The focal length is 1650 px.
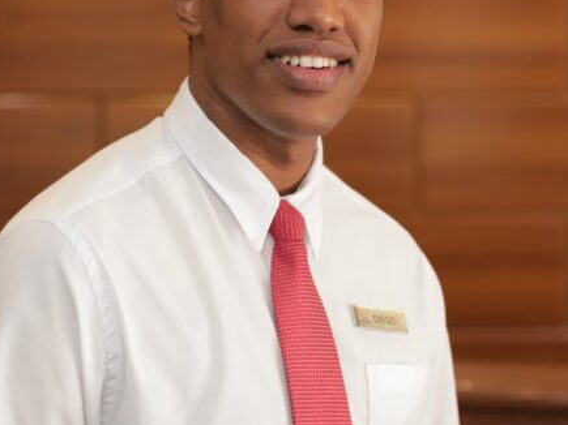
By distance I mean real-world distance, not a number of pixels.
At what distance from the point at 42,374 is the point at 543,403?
1544 millimetres

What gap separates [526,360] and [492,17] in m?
1.31

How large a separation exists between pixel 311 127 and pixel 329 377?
8.2 inches

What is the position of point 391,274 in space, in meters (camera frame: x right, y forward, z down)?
(0.10, 1.51, 0.06)

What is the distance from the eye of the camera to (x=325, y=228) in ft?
4.90

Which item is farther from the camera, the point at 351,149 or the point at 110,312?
the point at 351,149

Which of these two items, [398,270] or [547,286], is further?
[547,286]

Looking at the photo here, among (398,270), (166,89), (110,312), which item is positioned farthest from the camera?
(166,89)

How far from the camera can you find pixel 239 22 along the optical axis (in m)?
1.34

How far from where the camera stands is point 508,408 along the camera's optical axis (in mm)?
2695

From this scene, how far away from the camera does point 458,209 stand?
6168 millimetres

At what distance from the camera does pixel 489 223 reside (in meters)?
6.17

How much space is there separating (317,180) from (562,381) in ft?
4.64

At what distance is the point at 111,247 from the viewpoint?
130 centimetres

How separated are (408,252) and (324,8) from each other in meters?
0.30

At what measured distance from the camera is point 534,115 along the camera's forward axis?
20.2 feet

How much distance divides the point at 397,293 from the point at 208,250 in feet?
0.71

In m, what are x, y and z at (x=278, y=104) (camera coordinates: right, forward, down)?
(0.00, 1.35, -0.09)

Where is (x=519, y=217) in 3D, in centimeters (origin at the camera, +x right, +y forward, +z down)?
(89, 618, 2)

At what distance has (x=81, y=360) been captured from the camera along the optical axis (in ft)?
4.15

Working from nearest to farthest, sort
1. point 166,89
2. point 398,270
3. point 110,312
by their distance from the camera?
point 110,312 < point 398,270 < point 166,89

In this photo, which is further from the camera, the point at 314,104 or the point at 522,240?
the point at 522,240

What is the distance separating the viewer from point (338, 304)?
1453 mm
